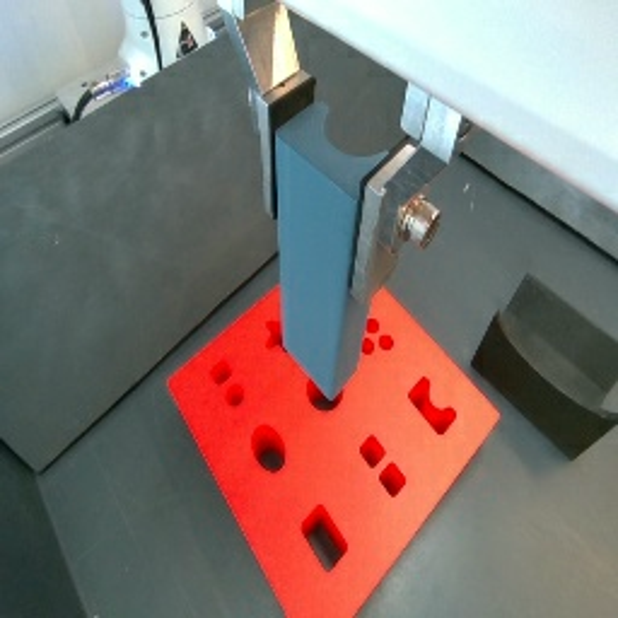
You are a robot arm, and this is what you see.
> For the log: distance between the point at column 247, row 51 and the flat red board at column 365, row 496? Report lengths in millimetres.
278 mm.
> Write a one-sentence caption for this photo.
A robot gripper works above a board with variously shaped holes on a grey surface.
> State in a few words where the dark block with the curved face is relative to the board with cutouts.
To the right of the board
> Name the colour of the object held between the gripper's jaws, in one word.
Blue
